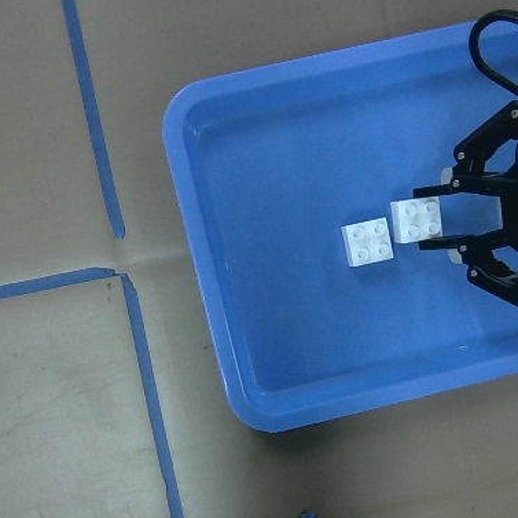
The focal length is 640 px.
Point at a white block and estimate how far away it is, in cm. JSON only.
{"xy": [367, 241], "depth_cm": 48.9}
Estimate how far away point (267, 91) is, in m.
0.474
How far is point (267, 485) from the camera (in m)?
0.518
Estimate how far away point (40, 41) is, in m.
0.483
